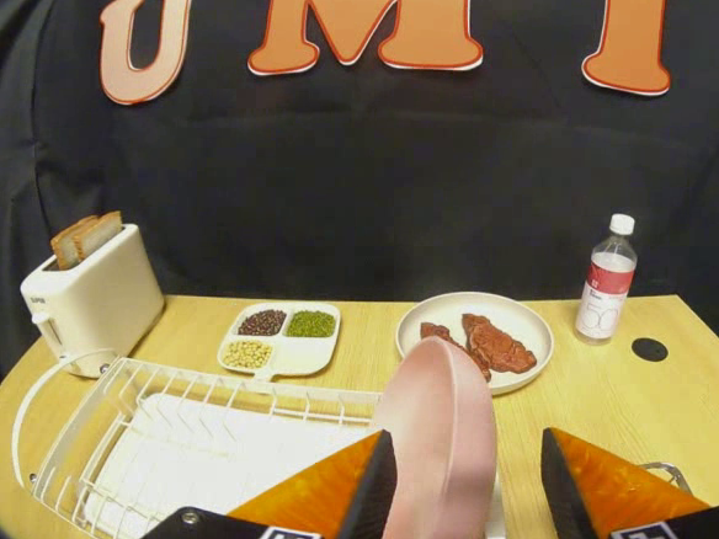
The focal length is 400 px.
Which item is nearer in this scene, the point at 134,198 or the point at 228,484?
the point at 228,484

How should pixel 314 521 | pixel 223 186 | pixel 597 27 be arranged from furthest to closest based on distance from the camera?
pixel 223 186 > pixel 597 27 > pixel 314 521

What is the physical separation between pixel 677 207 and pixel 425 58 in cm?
47.4

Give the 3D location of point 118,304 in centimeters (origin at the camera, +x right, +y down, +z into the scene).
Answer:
(-34.0, 5.2, 48.4)

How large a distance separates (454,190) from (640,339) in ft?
1.163

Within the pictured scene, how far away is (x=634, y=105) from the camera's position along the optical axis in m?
0.433

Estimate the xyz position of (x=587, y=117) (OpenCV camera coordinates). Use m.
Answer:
(0.306, -0.252, 0.461)

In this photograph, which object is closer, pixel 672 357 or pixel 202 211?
pixel 672 357

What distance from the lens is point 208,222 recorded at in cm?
66.6

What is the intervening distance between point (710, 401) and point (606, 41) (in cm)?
56.1

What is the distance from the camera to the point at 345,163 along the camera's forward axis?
57.0cm

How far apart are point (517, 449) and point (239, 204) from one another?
1.841 ft

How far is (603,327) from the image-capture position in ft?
1.361

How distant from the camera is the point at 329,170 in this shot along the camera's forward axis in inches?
22.85

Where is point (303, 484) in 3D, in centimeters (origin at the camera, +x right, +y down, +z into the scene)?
(-2.1, 7.3, 10.6)

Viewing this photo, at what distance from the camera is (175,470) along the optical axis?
312 mm

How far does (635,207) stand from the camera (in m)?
0.507

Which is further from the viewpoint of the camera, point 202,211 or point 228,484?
point 202,211

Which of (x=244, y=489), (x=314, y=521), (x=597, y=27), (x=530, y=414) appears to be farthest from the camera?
(x=597, y=27)

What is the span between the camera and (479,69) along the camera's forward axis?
463mm

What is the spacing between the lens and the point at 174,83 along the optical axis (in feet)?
1.805

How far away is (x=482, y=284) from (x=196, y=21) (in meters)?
0.695

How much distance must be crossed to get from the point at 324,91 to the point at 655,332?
602mm
